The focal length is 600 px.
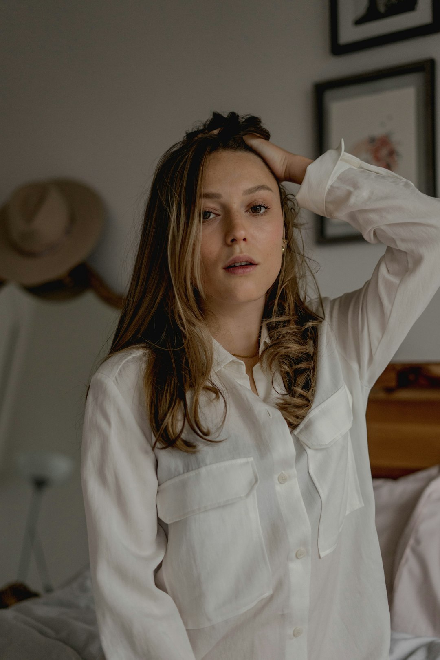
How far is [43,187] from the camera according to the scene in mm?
2102

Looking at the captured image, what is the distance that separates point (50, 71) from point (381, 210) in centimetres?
169

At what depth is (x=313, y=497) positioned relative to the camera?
101 cm

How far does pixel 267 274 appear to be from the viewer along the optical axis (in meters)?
1.07

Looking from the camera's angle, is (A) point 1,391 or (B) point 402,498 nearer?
(B) point 402,498

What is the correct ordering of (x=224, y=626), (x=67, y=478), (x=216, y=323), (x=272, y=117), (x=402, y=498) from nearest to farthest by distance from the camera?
(x=224, y=626) < (x=216, y=323) < (x=402, y=498) < (x=272, y=117) < (x=67, y=478)

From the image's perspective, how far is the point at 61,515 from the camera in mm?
2232

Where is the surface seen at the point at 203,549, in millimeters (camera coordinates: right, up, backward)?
(-26, -350, -953)

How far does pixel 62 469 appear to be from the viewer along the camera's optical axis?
7.33ft

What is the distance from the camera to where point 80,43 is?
2189mm

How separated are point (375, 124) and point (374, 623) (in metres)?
1.27

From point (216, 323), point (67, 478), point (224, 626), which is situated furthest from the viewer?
point (67, 478)

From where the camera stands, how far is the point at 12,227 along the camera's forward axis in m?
2.10

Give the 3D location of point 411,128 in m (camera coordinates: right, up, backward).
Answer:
(0.52, 0.55, -1.63)

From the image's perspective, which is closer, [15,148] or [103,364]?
[103,364]

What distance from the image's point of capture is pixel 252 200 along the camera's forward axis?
1081 mm

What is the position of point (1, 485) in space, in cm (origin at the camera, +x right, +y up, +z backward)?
(-84, -60, -231)

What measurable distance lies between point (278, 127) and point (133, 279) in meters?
0.91

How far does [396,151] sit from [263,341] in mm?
814

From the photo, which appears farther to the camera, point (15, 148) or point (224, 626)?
point (15, 148)

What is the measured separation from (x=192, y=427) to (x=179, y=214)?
382 mm

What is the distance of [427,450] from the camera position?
152 centimetres

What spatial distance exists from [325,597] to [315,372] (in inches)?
15.5
